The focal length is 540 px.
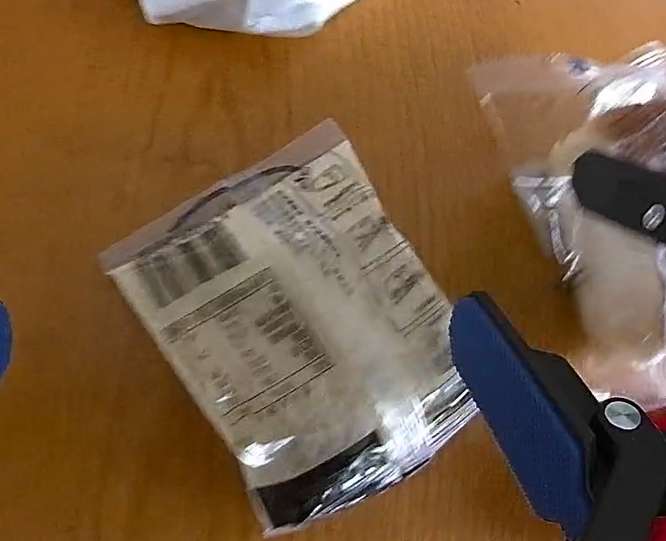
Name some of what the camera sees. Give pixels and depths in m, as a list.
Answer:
- flat printed wrapper [281,341]: 0.127 m

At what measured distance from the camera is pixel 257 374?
0.126 metres

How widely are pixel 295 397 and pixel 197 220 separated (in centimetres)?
5.1

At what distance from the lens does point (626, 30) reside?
22.4 cm

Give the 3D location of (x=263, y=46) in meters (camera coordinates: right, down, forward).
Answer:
(-0.021, -0.071, 0.163)

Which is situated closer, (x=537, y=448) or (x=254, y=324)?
(x=537, y=448)

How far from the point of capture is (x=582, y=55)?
0.679 ft

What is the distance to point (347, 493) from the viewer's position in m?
0.128

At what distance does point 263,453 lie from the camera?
0.125 m

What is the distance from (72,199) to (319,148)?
0.071 m

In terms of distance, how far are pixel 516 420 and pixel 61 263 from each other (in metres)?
0.115

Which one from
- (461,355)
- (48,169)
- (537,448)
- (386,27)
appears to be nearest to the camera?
(537,448)

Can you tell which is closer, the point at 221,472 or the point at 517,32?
the point at 221,472

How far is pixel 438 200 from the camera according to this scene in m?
0.169

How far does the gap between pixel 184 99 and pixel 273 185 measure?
0.041 m

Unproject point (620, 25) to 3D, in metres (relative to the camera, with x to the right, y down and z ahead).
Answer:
(0.149, -0.110, 0.223)

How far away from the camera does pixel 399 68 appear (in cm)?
17.6

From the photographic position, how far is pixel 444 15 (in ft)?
0.617
